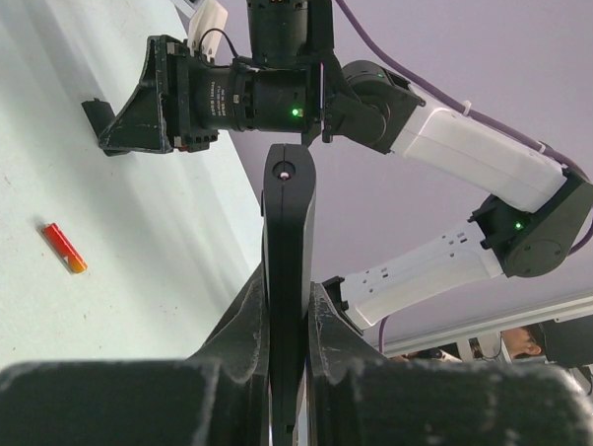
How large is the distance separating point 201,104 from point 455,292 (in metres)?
0.70

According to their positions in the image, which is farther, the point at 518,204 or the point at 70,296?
the point at 518,204

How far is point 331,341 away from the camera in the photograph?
0.302 ft

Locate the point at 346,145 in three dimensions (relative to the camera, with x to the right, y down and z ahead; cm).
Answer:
(10.1, -15.6, 78.3)

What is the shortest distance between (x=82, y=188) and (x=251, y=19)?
205 millimetres

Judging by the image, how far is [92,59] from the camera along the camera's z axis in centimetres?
41.5

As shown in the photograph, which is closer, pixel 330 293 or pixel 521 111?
pixel 330 293

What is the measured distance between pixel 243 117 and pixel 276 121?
0.03 meters

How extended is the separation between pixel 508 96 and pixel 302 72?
1.766 feet

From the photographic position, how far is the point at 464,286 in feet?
2.73

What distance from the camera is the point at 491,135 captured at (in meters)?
0.36

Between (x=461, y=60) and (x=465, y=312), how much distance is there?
520mm

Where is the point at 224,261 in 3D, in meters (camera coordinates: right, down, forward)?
(-0.104, 0.056, 0.554)

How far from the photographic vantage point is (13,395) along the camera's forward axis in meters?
0.04

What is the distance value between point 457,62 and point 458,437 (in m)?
0.78

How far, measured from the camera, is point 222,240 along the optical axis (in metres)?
0.57

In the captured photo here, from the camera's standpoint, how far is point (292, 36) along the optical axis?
30.9cm

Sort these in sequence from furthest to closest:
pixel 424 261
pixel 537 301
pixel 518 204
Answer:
pixel 537 301, pixel 424 261, pixel 518 204

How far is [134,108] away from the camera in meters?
0.36

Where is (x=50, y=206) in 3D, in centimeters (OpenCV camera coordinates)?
(-19.4, -1.3, 30.1)

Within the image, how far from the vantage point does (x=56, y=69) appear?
0.36 m

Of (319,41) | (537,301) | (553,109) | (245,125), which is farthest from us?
(537,301)

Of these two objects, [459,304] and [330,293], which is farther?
[459,304]
